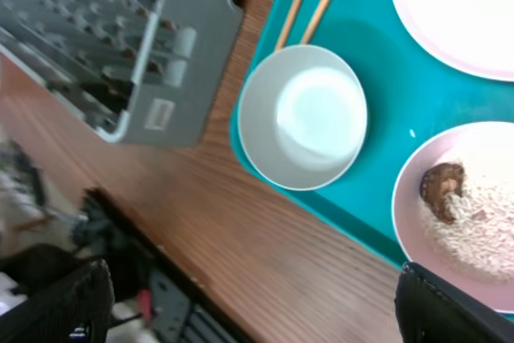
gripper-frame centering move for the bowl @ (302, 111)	Right by 4.6 centimeters, down by 4.5 centimeters.
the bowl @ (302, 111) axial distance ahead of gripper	26.3 centimeters.
